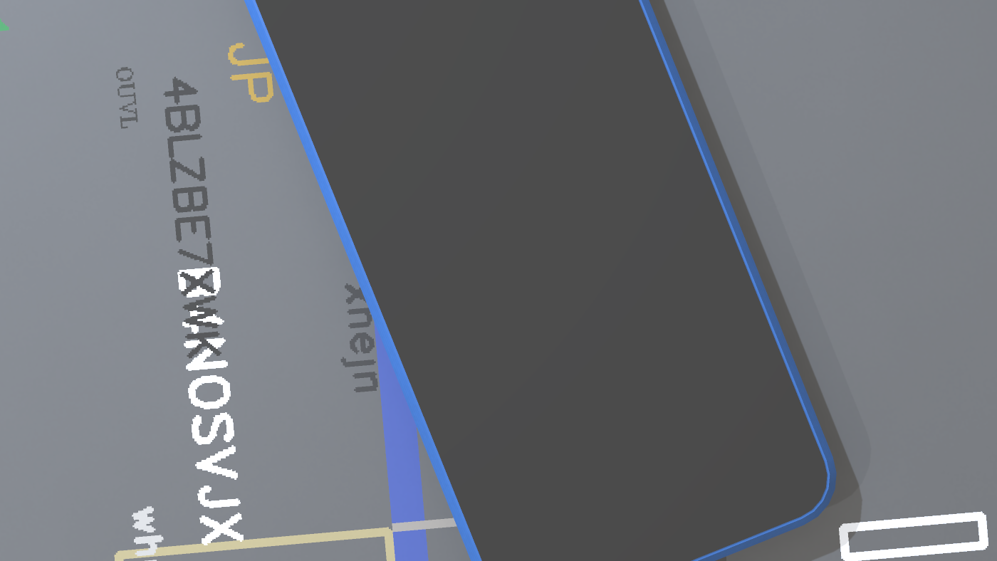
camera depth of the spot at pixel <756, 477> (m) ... 0.31
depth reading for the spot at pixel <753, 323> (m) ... 0.31
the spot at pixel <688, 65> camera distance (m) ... 0.31
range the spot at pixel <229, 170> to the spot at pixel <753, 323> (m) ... 0.10
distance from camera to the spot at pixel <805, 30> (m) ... 0.31
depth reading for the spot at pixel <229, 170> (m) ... 0.31
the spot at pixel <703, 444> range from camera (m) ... 0.31
